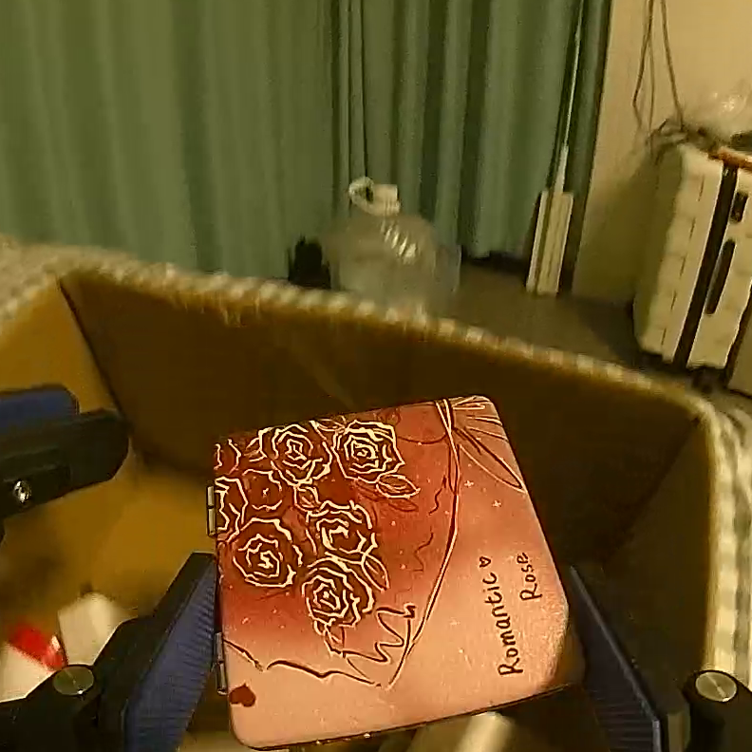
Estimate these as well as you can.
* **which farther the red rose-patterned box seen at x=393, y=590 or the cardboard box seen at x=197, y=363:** the cardboard box
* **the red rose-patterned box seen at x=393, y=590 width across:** 6.5 cm
